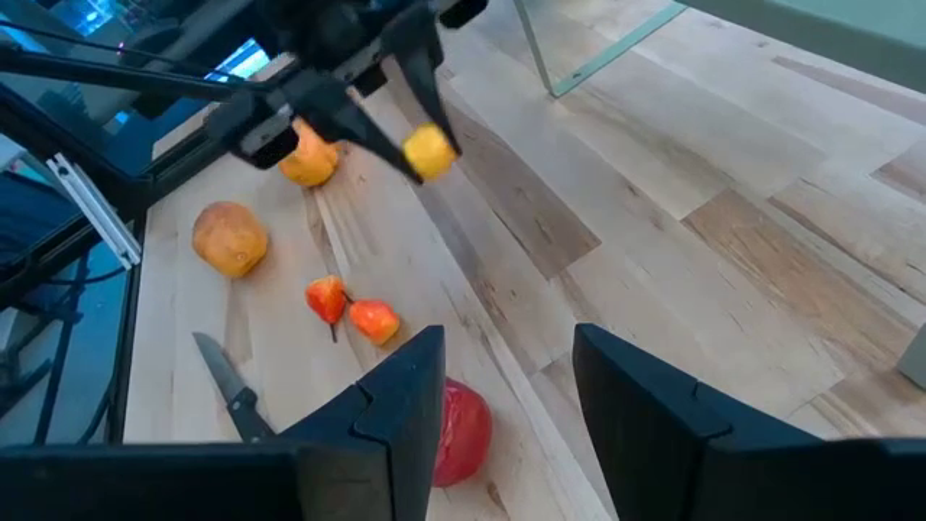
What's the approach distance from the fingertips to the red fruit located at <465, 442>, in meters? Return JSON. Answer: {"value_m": 0.087}
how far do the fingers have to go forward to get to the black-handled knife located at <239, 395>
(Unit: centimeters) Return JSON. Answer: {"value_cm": 19.4}
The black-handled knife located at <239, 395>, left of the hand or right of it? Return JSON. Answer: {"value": "left"}
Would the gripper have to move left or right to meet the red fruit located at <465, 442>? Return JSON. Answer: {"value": "left"}
